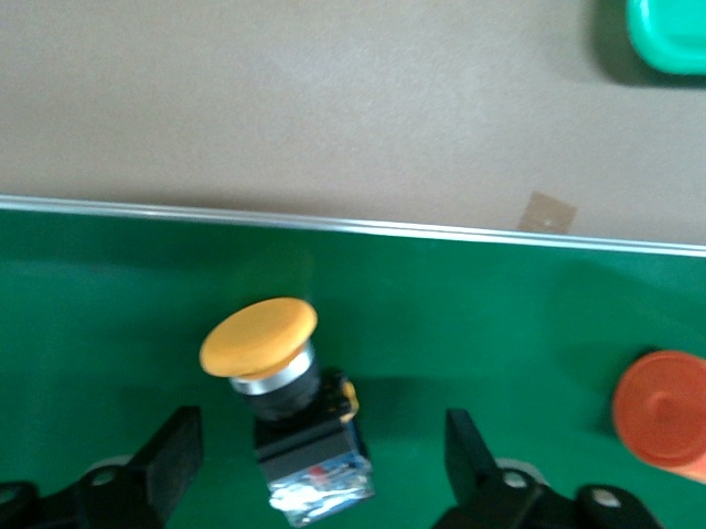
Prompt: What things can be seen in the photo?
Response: push button, round-topped object, green plastic item, gripper fingers, green surface

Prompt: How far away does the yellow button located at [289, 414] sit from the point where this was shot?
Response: Maybe 15.8cm.

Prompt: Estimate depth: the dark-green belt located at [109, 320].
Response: 15.3cm.

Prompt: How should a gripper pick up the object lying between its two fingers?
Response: grip the dark body from both sides, without pressing the cap

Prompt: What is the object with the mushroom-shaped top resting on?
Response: the green surface

